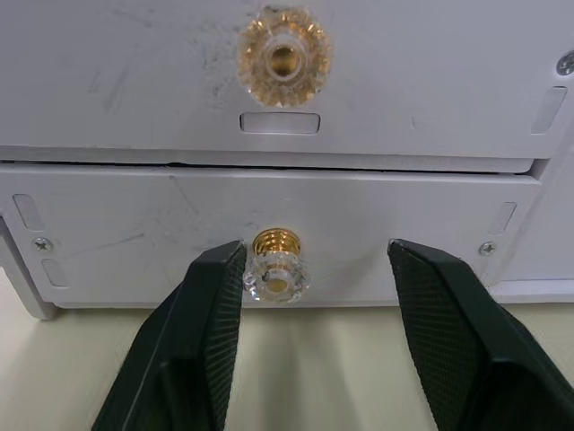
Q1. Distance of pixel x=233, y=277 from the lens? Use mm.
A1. Roughly 87 millimetres.

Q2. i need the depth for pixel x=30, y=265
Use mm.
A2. Roughly 106 millimetres.

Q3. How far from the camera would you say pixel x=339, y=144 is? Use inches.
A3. Roughly 3.4 inches.

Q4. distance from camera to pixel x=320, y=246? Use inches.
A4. Roughly 4.2 inches.

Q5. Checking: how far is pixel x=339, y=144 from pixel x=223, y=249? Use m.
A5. Roughly 0.040 metres.

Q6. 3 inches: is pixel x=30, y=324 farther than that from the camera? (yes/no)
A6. Yes.

